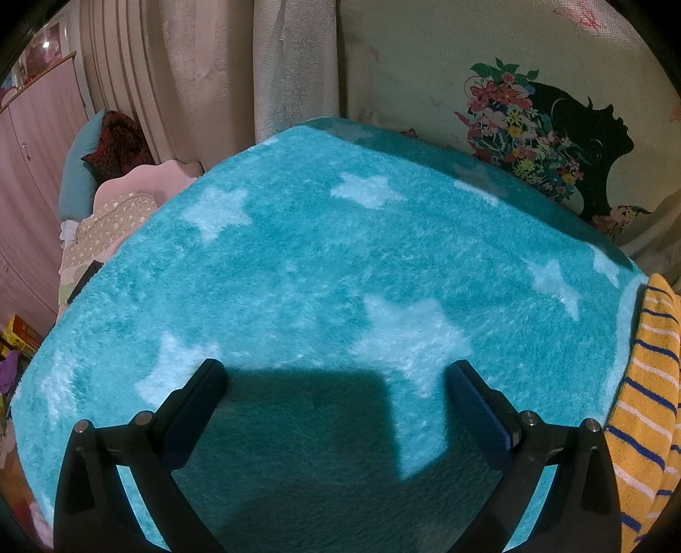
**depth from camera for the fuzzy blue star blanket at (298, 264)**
5.5 in

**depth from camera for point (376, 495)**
3.0 in

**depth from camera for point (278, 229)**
6.1 in

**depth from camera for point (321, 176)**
7.6 in

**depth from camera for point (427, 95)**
6.9 in

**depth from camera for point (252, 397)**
3.9 in

